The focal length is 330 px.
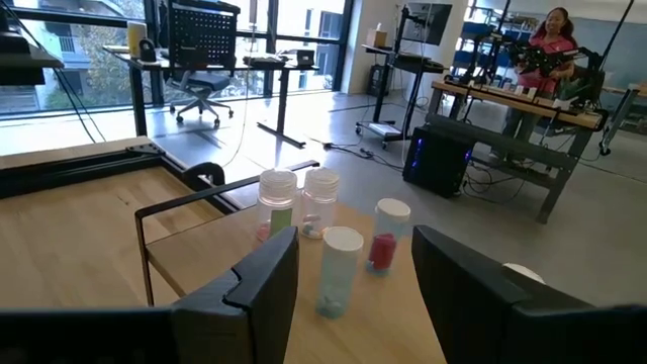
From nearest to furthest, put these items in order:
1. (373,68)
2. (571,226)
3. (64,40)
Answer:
(571,226), (64,40), (373,68)

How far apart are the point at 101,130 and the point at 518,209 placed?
361.6cm

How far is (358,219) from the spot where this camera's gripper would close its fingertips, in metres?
0.245

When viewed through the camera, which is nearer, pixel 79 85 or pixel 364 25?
pixel 79 85

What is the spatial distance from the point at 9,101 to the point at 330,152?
2.802 m

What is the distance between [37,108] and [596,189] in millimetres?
5542

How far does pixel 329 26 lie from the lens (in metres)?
5.043

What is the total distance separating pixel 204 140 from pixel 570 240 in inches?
124.17

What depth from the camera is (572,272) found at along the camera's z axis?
2056 millimetres

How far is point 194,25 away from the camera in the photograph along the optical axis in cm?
204.8

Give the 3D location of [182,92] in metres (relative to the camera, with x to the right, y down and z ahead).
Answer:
(-1.605, -0.968, 3.543)

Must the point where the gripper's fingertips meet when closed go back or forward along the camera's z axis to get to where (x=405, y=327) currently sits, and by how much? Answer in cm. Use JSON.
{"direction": "forward", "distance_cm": 12.3}

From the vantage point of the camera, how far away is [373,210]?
2388 millimetres

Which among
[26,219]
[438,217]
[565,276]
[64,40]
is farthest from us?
[64,40]

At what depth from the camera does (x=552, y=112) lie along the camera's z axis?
2359 millimetres

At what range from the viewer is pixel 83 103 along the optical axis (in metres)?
3.148

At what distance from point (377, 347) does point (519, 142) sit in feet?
9.366

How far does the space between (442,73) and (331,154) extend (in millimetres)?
1398

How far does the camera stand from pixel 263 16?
420.0 centimetres

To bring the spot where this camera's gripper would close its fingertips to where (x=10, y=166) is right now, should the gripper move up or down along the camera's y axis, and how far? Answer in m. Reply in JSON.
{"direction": "up", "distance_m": 0.046}

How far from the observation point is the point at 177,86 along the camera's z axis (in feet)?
10.830

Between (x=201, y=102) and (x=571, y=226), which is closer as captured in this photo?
(x=571, y=226)

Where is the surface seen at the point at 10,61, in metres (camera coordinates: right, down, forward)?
(-0.743, -0.279, 0.755)

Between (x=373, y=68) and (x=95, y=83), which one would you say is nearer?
(x=95, y=83)

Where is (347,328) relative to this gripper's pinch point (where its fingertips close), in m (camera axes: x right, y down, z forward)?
(0.001, 0.082, 0.114)

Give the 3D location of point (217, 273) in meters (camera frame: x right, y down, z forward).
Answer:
(-0.086, 0.070, 0.250)

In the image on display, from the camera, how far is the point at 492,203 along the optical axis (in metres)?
2.753
